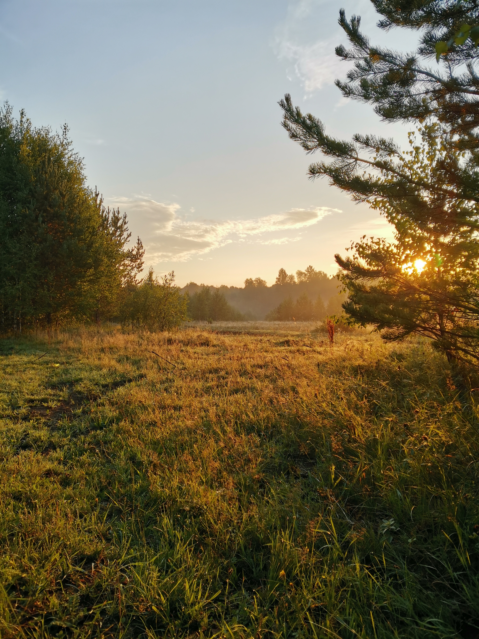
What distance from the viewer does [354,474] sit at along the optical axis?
10.6ft

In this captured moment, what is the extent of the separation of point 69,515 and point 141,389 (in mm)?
4109

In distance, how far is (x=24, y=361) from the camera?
33.1ft

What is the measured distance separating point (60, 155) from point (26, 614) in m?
21.9

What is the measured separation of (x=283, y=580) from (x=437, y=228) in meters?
4.76

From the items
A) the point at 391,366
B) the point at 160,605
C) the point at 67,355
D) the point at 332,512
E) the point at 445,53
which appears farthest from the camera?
the point at 67,355

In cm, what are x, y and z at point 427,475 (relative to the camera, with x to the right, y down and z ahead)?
(167, 138, 287)

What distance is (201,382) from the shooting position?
7.25 meters

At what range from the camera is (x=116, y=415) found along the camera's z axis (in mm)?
5340

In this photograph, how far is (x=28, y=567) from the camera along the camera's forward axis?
2221 millimetres

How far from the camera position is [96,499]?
309cm

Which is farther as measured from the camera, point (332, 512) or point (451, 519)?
point (332, 512)

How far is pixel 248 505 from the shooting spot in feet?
9.61

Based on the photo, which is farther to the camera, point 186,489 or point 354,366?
point 354,366

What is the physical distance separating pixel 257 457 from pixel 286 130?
15.1 feet

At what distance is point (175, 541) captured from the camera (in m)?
2.55

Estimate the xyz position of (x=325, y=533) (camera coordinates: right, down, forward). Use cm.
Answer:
(68, 170, 257)

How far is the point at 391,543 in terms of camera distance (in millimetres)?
2381

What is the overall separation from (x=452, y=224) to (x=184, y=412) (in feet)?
16.0

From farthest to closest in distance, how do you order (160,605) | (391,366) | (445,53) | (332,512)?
1. (391,366)
2. (445,53)
3. (332,512)
4. (160,605)

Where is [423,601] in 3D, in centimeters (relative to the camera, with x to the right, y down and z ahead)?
(110, 168, 193)

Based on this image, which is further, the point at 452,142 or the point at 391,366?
the point at 391,366

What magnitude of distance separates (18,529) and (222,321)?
2187 inches
